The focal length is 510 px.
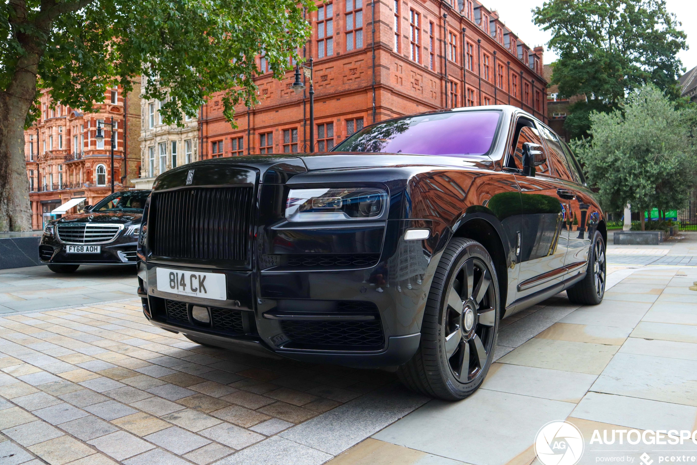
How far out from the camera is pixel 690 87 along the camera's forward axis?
48.0 m

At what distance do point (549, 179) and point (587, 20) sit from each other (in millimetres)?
37164

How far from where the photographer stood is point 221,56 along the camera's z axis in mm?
13623

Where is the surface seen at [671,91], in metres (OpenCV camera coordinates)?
(22.03, -9.64, 34.48)

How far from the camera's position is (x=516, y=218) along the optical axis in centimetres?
323

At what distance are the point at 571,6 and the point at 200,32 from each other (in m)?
31.3

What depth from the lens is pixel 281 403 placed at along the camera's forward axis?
2.71 meters

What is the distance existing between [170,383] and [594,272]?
4.37 m

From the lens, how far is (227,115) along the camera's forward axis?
597 inches

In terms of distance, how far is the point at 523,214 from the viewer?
3.34 metres

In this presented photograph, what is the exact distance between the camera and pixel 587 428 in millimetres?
2303

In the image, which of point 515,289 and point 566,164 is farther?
point 566,164

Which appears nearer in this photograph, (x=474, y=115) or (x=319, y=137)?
(x=474, y=115)

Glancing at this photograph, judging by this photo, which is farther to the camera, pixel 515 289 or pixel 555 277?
pixel 555 277

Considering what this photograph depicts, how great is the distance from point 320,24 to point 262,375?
23.4m

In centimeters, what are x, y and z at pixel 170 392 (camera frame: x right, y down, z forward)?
(-101, 91, 291)

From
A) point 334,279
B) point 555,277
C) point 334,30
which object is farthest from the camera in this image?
point 334,30

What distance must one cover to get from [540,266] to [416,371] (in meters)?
1.67

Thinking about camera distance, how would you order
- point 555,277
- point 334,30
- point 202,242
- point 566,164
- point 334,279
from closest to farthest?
point 334,279, point 202,242, point 555,277, point 566,164, point 334,30

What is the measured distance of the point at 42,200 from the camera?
56.9 m

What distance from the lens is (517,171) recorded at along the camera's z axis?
3502 millimetres

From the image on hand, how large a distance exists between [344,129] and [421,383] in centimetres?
2122

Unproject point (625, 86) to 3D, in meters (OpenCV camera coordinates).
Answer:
(18.91, -9.94, 34.50)
